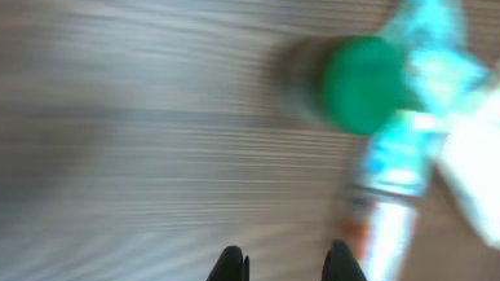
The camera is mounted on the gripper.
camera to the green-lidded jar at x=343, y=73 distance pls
about 26.0 cm
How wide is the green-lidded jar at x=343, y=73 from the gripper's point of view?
about 8.5 cm
